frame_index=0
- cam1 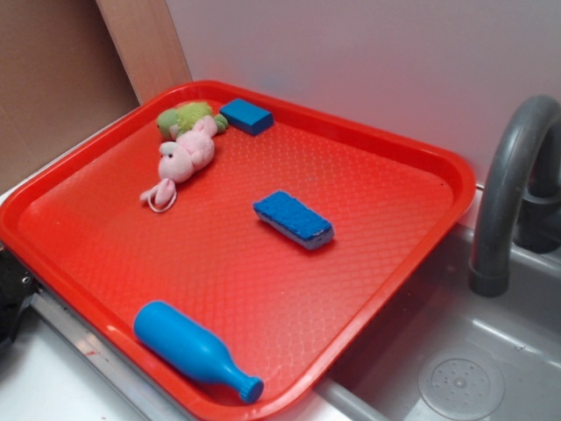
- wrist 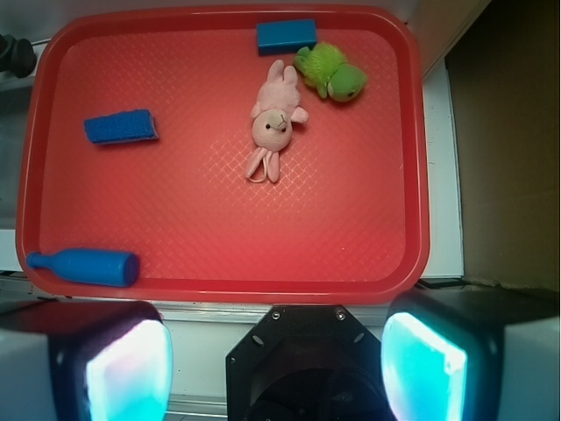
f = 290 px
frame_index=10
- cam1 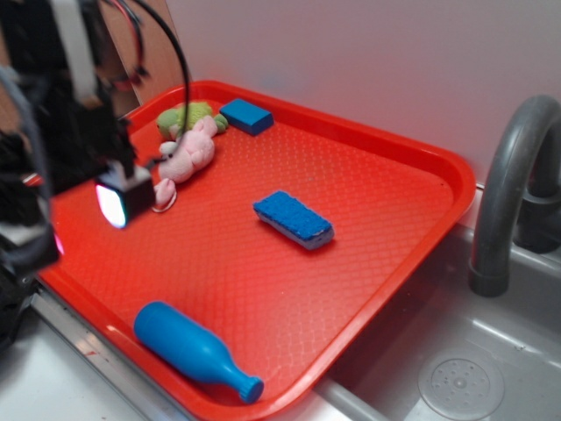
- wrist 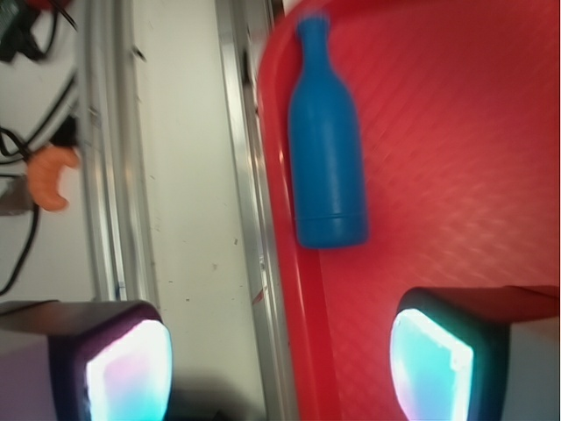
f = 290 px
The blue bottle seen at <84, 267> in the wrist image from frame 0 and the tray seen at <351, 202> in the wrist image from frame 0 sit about 266 millimetres from each other.
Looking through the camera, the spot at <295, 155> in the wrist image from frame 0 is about 291 millimetres away.
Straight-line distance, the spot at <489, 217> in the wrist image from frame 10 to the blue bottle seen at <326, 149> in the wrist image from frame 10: 86 millimetres.
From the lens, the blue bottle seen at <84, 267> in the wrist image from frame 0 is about 268 millimetres away.
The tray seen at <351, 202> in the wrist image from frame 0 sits 285 millimetres from the camera.
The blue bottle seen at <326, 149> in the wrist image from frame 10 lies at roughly 132 millimetres from the camera.
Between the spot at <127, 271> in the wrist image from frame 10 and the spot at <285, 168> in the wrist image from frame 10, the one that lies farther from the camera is the spot at <127, 271> in the wrist image from frame 10.
